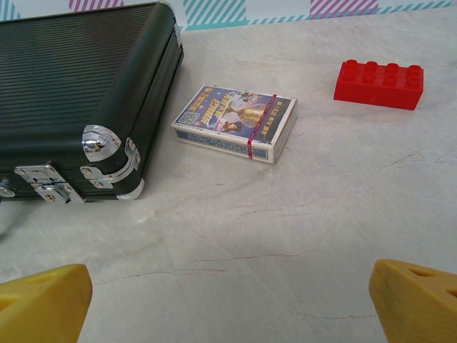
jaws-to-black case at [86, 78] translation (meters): left by 0.103, then up by 0.044, then forward by 0.144
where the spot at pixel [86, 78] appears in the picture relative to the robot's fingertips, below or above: above
